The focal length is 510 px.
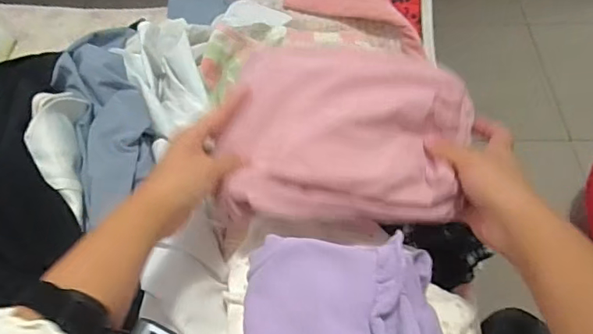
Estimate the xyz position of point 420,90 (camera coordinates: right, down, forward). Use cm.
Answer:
(10.4, -6.4, 43.1)

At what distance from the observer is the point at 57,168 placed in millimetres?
539

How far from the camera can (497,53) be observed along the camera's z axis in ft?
5.109

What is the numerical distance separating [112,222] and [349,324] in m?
0.183

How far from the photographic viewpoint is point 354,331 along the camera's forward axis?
14.10 inches

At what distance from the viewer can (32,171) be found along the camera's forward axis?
511 mm

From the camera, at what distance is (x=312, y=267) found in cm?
38.8

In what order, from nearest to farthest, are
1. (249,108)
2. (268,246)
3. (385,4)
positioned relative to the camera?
1. (268,246)
2. (249,108)
3. (385,4)

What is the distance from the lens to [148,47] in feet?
2.324

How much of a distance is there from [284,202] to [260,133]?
72 mm

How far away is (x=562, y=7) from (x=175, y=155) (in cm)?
182.6

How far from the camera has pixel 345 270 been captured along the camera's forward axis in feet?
1.233

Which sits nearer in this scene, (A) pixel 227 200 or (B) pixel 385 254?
(B) pixel 385 254

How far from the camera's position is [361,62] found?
0.443 metres

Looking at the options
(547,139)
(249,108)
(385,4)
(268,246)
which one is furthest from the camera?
(547,139)

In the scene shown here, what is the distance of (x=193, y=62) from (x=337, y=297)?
40.9 cm

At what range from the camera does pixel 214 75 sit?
685mm

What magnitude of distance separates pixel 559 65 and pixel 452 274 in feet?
3.637

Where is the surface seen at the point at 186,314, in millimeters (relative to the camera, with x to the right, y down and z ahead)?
(-103, 137, 477)

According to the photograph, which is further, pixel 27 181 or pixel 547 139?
pixel 547 139

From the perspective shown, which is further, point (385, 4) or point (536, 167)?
point (536, 167)

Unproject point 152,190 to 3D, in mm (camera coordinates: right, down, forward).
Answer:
(-110, 18, 392)

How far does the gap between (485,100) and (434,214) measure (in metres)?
1.277
